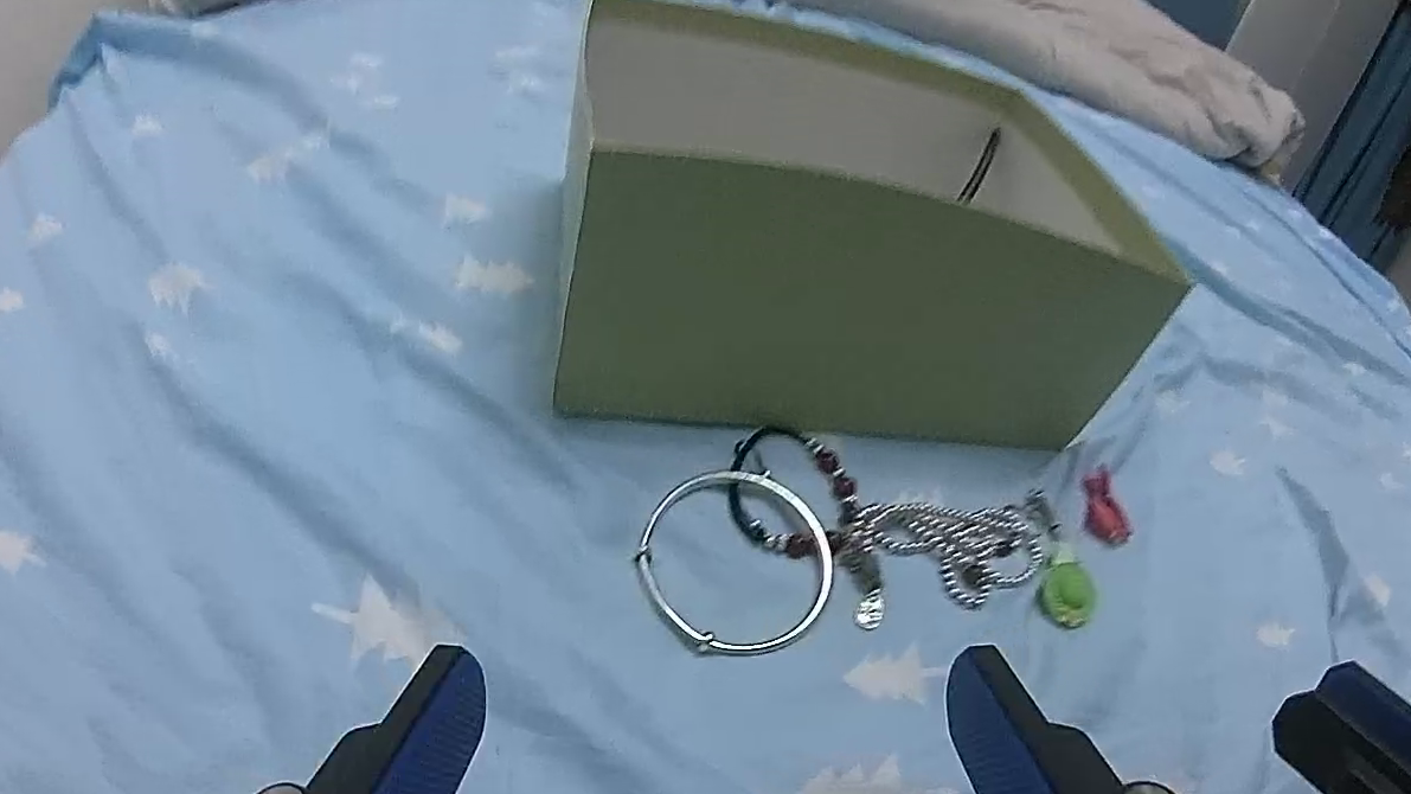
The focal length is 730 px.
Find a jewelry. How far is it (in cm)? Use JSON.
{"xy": [703, 642], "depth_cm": 22.2}
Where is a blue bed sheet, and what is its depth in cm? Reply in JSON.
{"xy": [196, 434], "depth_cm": 21.8}
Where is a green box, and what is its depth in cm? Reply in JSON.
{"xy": [768, 241], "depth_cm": 22.1}
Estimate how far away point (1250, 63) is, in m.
1.433
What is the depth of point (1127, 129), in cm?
75.3
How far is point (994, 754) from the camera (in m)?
0.094
